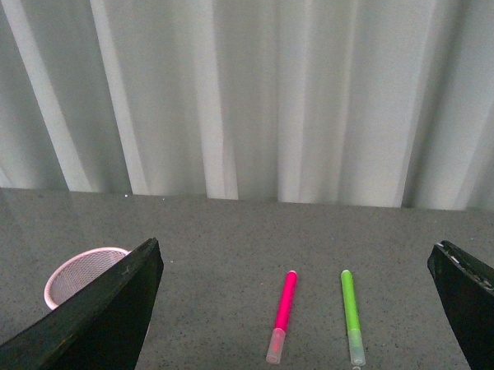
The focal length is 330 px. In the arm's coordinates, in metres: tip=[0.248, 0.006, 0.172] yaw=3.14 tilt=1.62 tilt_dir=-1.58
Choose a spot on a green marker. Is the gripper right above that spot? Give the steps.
Green marker: pixel (351, 315)
Going straight down, the gripper lands: below the picture
Error right in the picture ≈ 0.094 m
Error up in the picture ≈ 0.200 m
Picture right, in the arm's axes = (cos(yaw), sin(yaw)) = (cos(3.14), sin(3.14)) = (-1.000, 0.002)
Picture up, in the arm's axes = (-sin(yaw), cos(yaw)) = (-0.002, -1.000)
Move = error right · picture right + error up · picture up = 0.094 · (-1.000, 0.002) + 0.200 · (-0.002, -1.000) = (-0.094, -0.200) m
New position = tip + move = (0.248, 0.006) + (-0.094, -0.200) = (0.154, -0.194) m
Distance to move = √((-0.094)² + (-0.200)²) = 0.221 m
Lined up (within 0.02 m)? 0.221 ≥ 0.02, so no
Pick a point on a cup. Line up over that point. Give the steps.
Cup: pixel (79, 273)
Going straight down, the gripper lands: below the picture
Error right in the picture ≈ -0.216 m
Error up in the picture ≈ 0.193 m
Picture right, in the arm's axes = (cos(yaw), sin(yaw)) = (cos(3.14), sin(3.14)) = (-1.000, 0.002)
Picture up, in the arm's axes = (-sin(yaw), cos(yaw)) = (-0.002, -1.000)
Move = error right · picture right + error up · picture up = -0.216 · (-1.000, 0.002) + 0.193 · (-0.002, -1.000) = (0.216, -0.193) m
New position = tip + move = (0.248, 0.006) + (0.216, -0.193) = (0.464, -0.187) m
Distance to move = √(0.216² + (-0.193)²) = 0.290 m
Lined up before moving (within 0.02 m)? 0.290 ≥ 0.02, so no
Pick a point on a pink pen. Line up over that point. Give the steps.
Pink pen: pixel (282, 313)
Going straight down, the gripper lands: below the picture
Error right in the picture ≈ 0.009 m
Error up in the picture ≈ 0.204 m
Picture right, in the arm's axes = (cos(yaw), sin(yaw)) = (cos(3.14), sin(3.14)) = (-1.000, 0.002)
Picture up, in the arm's axes = (-sin(yaw), cos(yaw)) = (-0.002, -1.000)
Move = error right · picture right + error up · picture up = 0.009 · (-1.000, 0.002) + 0.204 · (-0.002, -1.000) = (-0.009, -0.204) m
New position = tip + move = (0.248, 0.006) + (-0.009, -0.204) = (0.239, -0.198) m
Distance to move = √((-0.009)² + (-0.204)²) = 0.204 m
Lined up before moving (within 0.02 m)? 0.204 ≥ 0.02, so no
